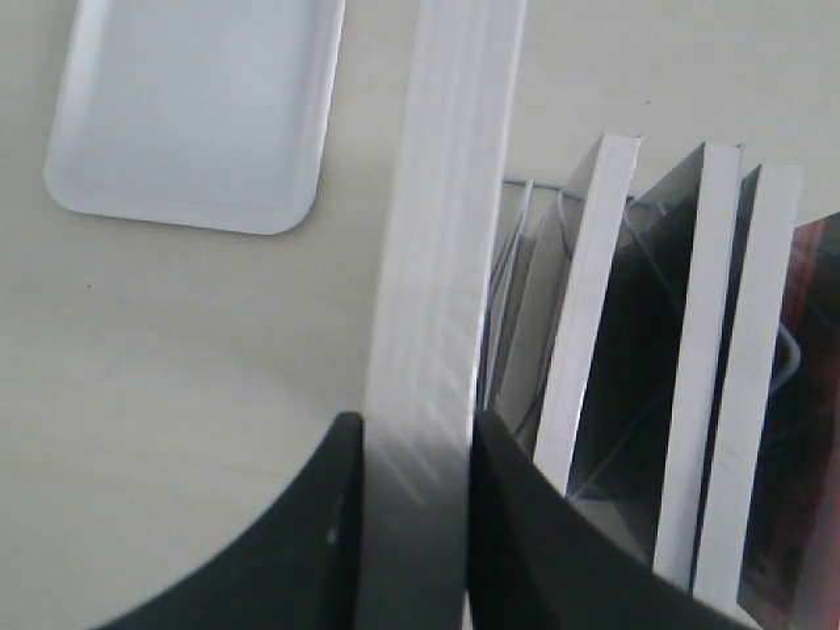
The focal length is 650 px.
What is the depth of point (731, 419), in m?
0.19
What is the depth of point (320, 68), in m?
0.45
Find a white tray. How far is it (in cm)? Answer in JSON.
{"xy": [198, 106], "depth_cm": 45.9}
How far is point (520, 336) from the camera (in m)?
0.41
